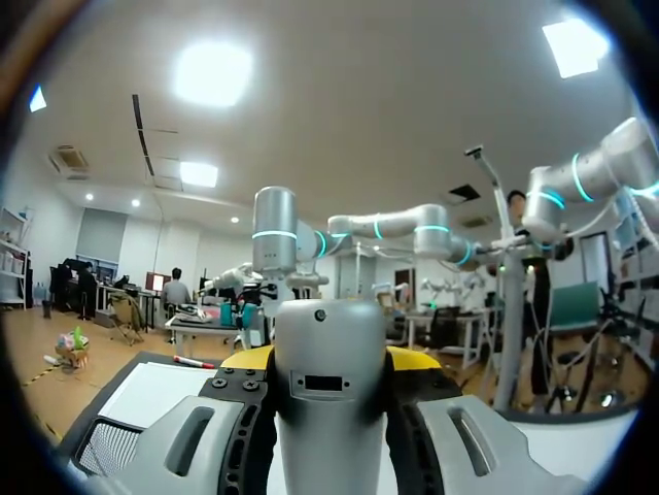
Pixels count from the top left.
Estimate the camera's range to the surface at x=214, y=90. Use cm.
That's 125.8 centimetres.

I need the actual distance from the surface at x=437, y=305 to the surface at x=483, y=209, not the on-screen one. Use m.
About 2.024 metres.

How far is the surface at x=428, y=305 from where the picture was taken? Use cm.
It's 336.9 centimetres away.

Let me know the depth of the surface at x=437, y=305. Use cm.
I'd estimate 326.6 centimetres.

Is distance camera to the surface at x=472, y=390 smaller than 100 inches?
yes

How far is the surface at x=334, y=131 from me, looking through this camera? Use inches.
Close to 79.6 inches.

